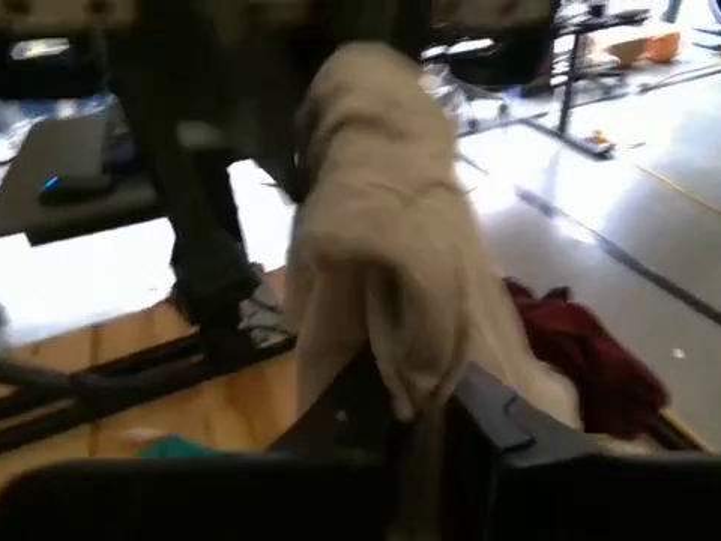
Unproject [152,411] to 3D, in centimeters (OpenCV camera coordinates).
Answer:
(-24.5, 16.6, 57.5)

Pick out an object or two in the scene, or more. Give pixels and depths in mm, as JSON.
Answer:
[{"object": "garment", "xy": [394, 338], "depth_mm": 82}]

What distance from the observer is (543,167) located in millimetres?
2910

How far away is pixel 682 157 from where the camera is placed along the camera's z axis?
2834mm

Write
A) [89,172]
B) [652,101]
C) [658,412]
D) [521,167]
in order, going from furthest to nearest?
1. [652,101]
2. [521,167]
3. [89,172]
4. [658,412]

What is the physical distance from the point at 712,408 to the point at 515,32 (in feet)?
5.787

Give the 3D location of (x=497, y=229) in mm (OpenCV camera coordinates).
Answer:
(691, -207, 2435)

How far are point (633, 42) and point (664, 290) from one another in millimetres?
2881

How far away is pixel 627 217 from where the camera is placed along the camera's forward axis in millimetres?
2405

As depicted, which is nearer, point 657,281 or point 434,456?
point 434,456

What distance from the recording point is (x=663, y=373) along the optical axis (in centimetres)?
162.1

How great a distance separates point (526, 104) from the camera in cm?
366.2

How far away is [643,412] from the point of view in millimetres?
459

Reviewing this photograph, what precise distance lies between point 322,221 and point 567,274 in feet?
7.223

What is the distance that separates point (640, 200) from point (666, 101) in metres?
1.550

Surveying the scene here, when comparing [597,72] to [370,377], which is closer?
[370,377]

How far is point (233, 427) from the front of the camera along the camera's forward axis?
0.549 meters

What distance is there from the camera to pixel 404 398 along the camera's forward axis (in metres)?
0.079
